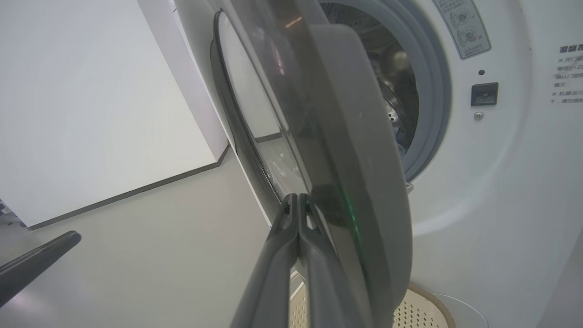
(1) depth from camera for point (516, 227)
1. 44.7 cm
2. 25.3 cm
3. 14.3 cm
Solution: 2
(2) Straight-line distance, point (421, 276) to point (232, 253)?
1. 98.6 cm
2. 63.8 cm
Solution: 2
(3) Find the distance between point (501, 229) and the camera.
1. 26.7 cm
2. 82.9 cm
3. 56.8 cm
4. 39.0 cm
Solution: 1
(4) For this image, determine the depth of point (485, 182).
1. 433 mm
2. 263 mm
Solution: 2
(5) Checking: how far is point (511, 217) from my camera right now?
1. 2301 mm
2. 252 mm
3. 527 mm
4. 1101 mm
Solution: 2
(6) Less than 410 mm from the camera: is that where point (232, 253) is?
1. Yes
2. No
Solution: 2
